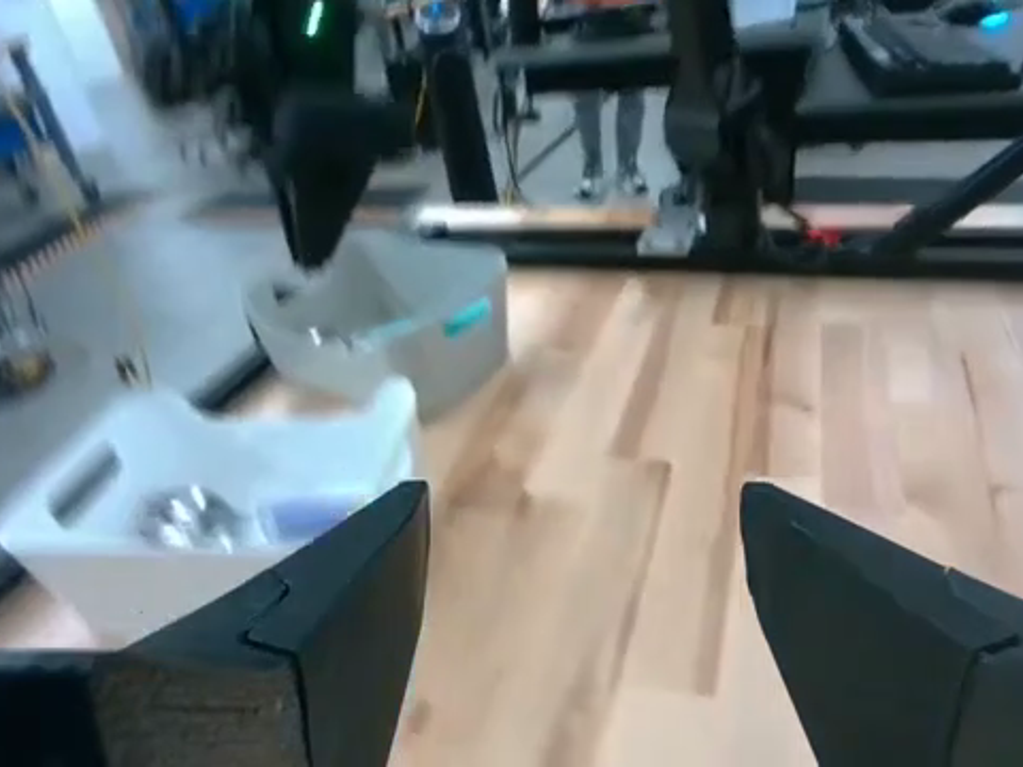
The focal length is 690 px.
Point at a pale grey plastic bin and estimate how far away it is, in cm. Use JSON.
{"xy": [444, 331], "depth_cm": 49.0}
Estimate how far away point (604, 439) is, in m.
0.462
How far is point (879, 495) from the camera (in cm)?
38.9
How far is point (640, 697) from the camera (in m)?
0.306
